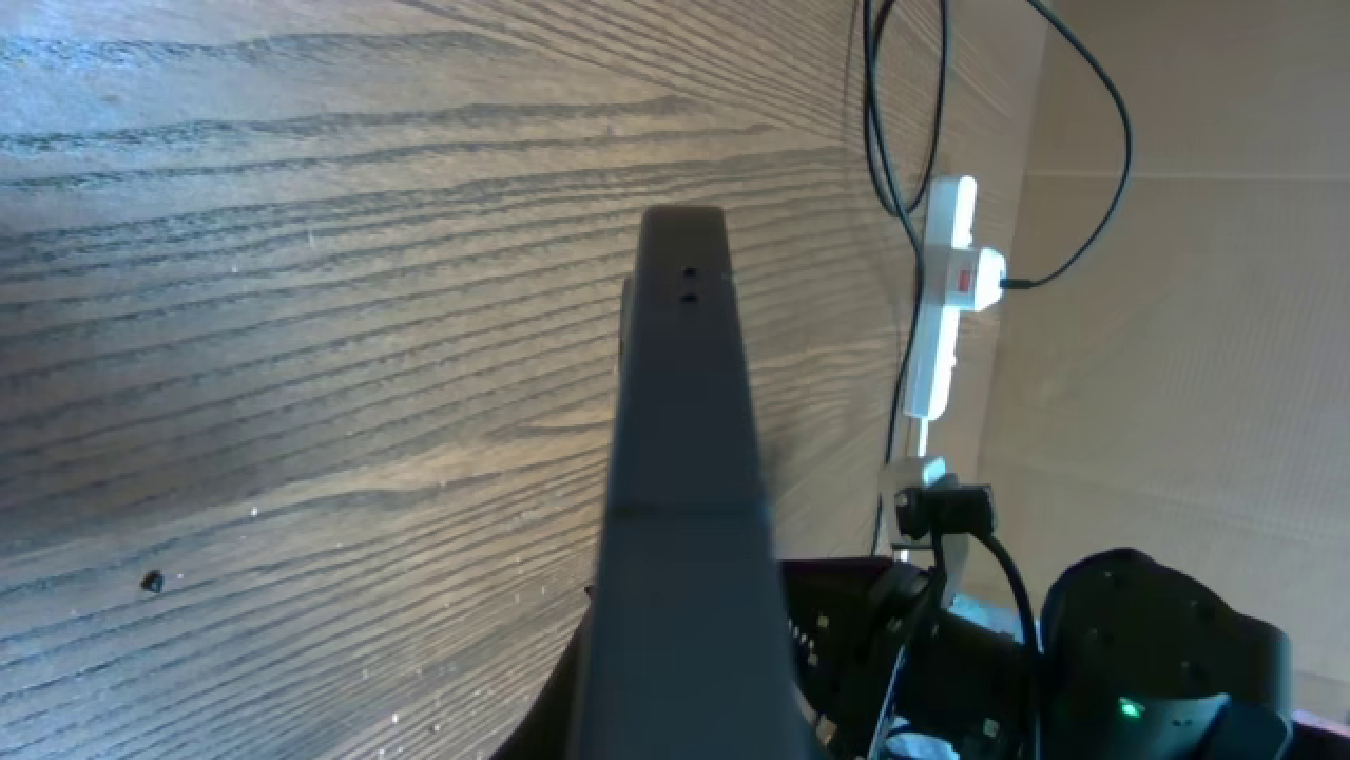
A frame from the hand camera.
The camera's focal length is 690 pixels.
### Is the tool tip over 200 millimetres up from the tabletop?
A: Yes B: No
B

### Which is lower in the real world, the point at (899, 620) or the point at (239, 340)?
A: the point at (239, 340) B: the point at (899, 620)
A

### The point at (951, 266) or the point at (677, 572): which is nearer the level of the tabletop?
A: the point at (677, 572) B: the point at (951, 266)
B

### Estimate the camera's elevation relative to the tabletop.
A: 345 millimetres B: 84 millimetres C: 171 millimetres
C

